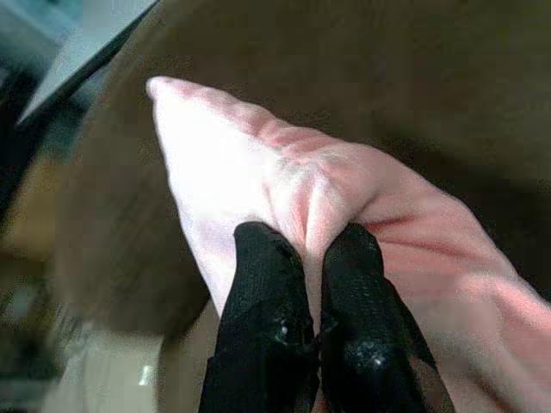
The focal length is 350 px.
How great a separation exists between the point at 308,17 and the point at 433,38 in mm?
122

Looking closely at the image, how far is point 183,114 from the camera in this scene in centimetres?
17.6

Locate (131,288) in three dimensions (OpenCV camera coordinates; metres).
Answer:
(-0.242, 0.141, 0.577)

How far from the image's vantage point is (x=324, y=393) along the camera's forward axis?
2.54 inches

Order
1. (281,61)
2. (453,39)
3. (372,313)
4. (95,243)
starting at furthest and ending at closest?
(95,243), (281,61), (453,39), (372,313)

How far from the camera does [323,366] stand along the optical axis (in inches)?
2.49

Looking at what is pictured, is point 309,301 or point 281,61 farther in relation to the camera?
point 281,61

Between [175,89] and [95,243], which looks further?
[95,243]

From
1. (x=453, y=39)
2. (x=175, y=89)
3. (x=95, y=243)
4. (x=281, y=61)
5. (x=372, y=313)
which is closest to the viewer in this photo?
(x=372, y=313)

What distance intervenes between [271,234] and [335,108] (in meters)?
0.307

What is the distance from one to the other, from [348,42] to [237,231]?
28.2 cm

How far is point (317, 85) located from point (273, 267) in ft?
1.043

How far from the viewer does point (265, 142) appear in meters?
0.121

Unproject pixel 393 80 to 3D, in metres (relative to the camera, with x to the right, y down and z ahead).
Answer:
(0.099, -0.105, 0.295)

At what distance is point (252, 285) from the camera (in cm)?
6.7

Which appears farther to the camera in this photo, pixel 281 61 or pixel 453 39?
pixel 281 61

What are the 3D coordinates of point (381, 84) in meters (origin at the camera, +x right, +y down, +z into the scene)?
(0.093, -0.105, 0.307)

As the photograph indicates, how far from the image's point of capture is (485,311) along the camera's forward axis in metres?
0.081

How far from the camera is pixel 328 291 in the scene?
2.62 inches

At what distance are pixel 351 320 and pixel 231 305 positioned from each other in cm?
2.3

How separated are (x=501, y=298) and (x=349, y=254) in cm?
4.4

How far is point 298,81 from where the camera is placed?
14.34 inches

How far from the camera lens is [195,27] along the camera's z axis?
0.408 meters
